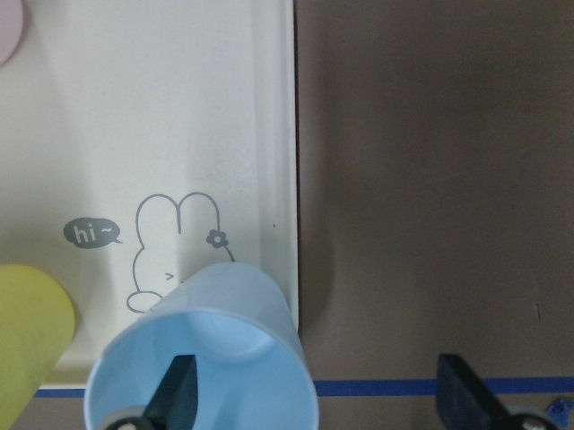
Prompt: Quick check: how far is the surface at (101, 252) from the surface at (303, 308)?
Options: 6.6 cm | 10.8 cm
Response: 10.8 cm

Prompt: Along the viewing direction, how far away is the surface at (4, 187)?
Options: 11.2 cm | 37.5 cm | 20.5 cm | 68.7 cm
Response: 20.5 cm

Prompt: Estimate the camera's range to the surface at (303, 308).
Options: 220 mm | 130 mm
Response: 220 mm

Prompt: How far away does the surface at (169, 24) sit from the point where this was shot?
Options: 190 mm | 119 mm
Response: 190 mm

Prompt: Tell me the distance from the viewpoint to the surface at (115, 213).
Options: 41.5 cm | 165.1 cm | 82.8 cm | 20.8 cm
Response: 20.8 cm

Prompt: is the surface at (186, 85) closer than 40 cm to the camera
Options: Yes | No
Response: Yes

